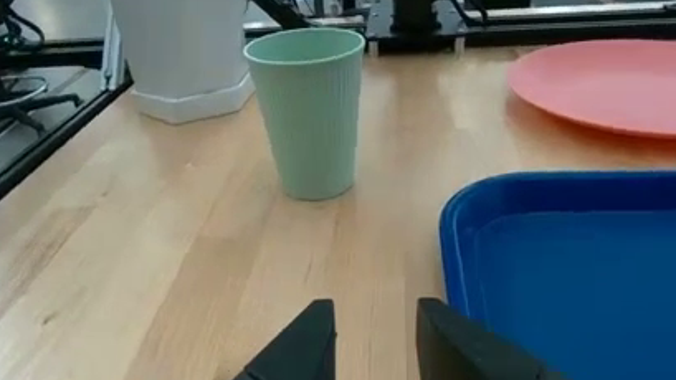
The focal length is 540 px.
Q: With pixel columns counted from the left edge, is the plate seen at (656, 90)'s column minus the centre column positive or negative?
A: positive
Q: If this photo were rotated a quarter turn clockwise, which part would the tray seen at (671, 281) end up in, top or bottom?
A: bottom
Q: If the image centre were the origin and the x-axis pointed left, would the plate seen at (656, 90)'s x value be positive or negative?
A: negative
